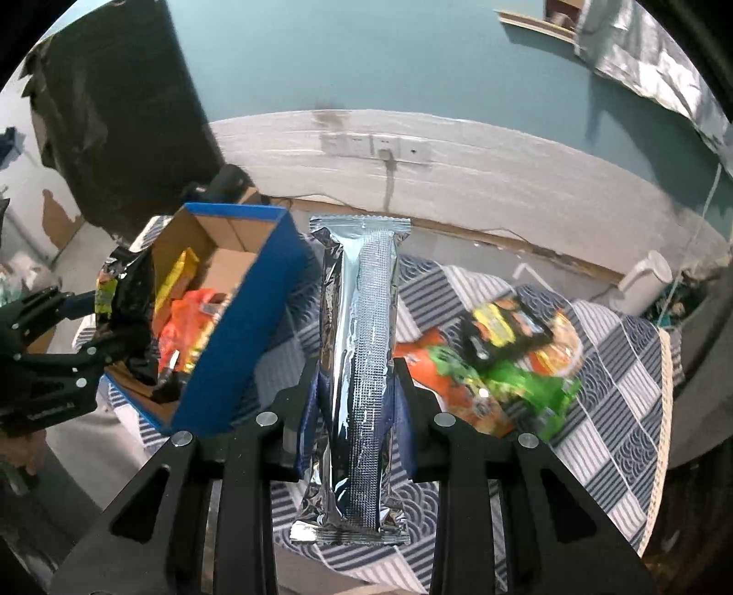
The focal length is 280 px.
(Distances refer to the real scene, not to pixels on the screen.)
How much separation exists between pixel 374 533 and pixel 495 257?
2.967 ft

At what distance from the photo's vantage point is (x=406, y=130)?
2.199 ft

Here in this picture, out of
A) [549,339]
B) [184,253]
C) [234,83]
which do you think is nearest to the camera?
[549,339]

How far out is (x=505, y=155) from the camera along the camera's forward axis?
0.608 metres

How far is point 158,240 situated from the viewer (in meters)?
0.367

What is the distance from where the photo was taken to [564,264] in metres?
0.776

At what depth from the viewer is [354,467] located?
0.298 feet

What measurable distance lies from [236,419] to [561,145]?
884mm

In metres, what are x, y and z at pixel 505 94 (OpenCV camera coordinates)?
(0.355, -0.479, 0.469)

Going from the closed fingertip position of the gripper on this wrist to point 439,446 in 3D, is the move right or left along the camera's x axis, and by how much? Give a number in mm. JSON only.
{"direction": "right", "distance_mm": 23}

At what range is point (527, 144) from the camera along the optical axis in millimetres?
548

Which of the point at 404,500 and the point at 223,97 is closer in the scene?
the point at 404,500

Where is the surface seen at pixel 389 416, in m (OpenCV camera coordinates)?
(0.013, 0.046, 0.100)

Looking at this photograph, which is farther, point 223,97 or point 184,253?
point 223,97

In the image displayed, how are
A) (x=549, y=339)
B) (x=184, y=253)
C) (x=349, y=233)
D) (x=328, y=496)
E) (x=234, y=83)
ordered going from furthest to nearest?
(x=234, y=83)
(x=184, y=253)
(x=549, y=339)
(x=349, y=233)
(x=328, y=496)

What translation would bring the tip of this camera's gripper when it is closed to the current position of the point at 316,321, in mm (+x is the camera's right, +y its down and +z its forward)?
(-50, -5, 229)

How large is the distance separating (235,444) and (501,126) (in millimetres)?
783

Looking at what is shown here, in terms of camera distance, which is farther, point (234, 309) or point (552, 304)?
point (552, 304)

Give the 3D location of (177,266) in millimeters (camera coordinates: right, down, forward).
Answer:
(-297, -51, 404)

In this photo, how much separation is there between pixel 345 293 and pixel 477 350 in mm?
220

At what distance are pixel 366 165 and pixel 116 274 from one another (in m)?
0.820

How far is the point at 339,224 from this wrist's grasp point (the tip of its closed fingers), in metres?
0.071

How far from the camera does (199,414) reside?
0.246m

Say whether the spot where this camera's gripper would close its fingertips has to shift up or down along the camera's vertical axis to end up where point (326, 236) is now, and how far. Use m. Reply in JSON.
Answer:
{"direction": "up", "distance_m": 0.065}

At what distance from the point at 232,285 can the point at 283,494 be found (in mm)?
318

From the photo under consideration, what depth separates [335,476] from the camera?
0.294ft

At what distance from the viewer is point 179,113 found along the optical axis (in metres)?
0.707
